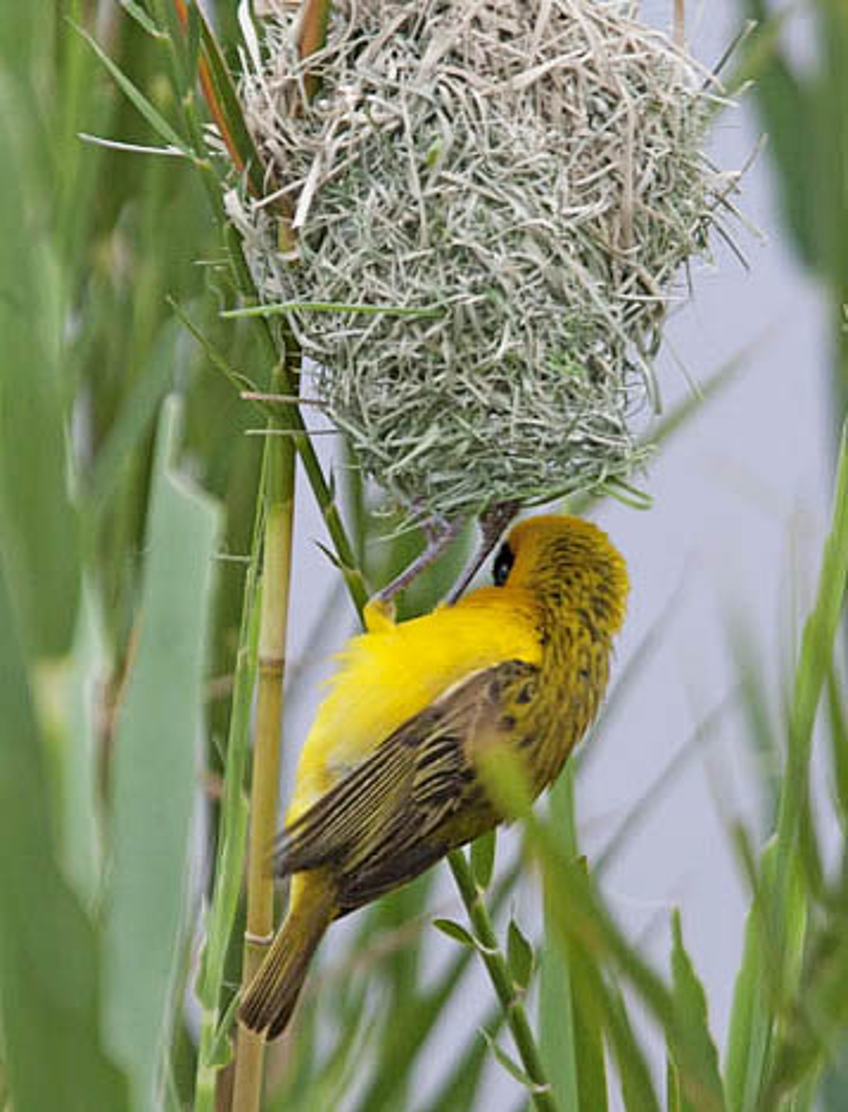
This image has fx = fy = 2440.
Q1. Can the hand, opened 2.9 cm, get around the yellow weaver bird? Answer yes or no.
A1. no

